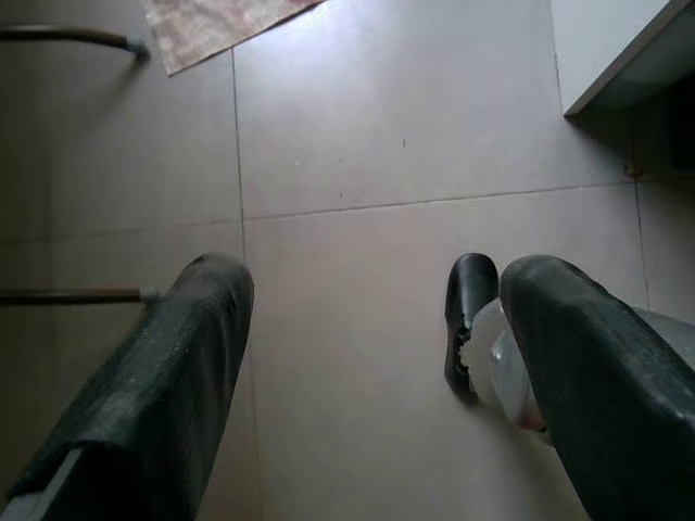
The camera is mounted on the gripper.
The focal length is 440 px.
1. What's the camera depth reading for pixel (276,344) (inches)? Round it.
roughly 27 inches
2. Checking: how far is pixel (446,434) from my camera right now (inches)? Round it.
roughly 25 inches
3. Distance of pixel (566,180) from the lens (inches)? Round it.
roughly 24 inches
4. Let me know the depth of pixel (527,119). Answer in inches. Round it.
roughly 25 inches
